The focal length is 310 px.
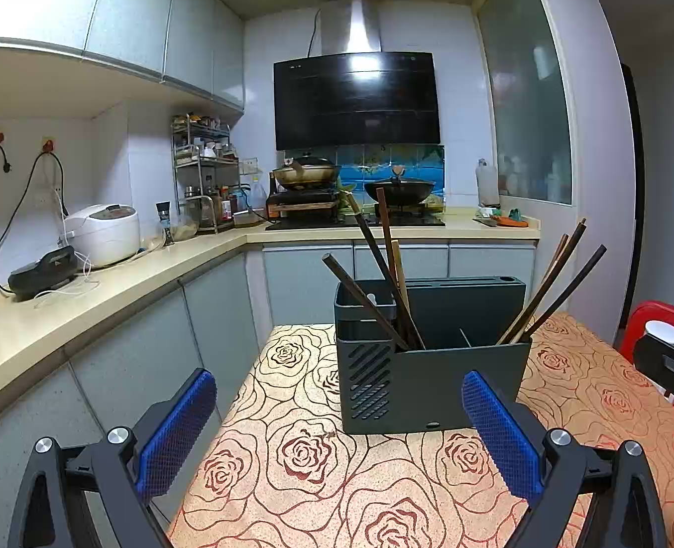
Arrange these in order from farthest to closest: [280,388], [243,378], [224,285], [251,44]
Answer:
[251,44]
[243,378]
[224,285]
[280,388]

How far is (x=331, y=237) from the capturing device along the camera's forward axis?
1.167m

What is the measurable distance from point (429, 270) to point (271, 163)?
3.563 feet

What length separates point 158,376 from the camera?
658 millimetres

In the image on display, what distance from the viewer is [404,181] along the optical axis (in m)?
1.214

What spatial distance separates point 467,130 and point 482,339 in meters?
1.534

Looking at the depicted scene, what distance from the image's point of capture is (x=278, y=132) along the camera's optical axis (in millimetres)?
1488

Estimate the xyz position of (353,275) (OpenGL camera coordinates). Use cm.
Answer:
(6.5, -0.7, -119.7)

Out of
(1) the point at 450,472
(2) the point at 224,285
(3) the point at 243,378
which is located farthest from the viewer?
(3) the point at 243,378

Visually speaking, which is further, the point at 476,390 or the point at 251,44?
the point at 251,44

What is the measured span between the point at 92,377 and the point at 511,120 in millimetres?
1788

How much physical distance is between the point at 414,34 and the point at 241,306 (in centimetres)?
172.5

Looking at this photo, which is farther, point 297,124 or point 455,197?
point 455,197

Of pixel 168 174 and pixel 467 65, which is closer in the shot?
pixel 168 174

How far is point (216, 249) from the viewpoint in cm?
98.1

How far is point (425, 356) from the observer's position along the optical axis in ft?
0.926

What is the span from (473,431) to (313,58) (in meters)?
1.719

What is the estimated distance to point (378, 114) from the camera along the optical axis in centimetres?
140.6

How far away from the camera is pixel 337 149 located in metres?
1.589

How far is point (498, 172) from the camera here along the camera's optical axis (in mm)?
1454

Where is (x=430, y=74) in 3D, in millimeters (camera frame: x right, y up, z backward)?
(480, 1036, -1297)

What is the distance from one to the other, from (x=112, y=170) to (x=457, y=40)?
1.894 meters

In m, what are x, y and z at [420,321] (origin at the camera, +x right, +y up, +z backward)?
(0.090, -0.050, -0.319)
